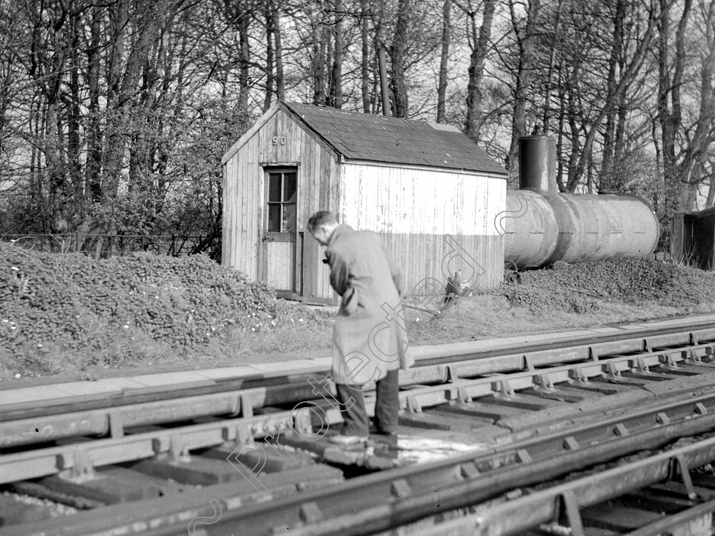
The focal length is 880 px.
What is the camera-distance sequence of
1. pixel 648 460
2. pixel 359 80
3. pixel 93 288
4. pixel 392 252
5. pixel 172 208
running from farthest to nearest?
1. pixel 359 80
2. pixel 172 208
3. pixel 392 252
4. pixel 93 288
5. pixel 648 460

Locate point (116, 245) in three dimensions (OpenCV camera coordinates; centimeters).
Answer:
(-665, -62, 2417)

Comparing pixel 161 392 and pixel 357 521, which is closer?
pixel 357 521

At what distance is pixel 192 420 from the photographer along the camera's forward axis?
8181 millimetres

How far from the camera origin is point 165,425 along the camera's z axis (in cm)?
813

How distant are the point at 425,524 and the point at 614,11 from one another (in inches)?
1364

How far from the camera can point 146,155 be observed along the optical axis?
24240mm

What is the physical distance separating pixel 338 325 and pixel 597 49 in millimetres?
33085

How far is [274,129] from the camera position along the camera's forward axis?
18696 millimetres

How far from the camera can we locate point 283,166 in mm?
18493

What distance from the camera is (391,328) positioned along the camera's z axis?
22.6ft

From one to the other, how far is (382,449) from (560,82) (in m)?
33.3

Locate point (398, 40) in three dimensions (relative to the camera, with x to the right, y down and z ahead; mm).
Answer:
(1607, -8884, 34257)

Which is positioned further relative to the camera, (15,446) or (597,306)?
(597,306)

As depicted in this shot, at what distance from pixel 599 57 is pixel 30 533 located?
36.1 metres

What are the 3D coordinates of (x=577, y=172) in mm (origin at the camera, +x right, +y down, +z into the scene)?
(8984, -3899, 35884)

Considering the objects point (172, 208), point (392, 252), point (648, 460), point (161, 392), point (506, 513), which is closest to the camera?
point (506, 513)

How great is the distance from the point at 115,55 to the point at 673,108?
2563 centimetres

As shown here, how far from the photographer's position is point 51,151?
23.8 meters

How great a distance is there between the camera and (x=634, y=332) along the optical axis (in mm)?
14982

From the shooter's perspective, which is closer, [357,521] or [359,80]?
[357,521]

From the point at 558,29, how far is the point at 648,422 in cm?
3018

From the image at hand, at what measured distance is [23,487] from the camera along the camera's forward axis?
597 cm
